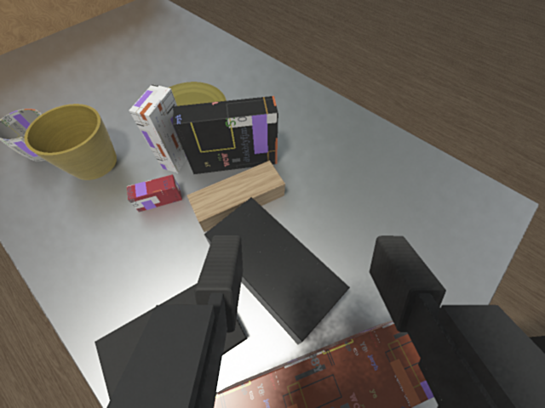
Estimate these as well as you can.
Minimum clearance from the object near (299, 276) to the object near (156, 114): 15.7 cm
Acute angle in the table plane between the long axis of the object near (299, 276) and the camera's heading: 44°
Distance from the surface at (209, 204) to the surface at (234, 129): 11.7 cm
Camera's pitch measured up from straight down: 30°
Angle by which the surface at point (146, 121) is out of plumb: 0°
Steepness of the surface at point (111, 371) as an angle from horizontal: 0°
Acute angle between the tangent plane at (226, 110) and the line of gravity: 90°
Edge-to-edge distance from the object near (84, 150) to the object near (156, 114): 7.1 cm
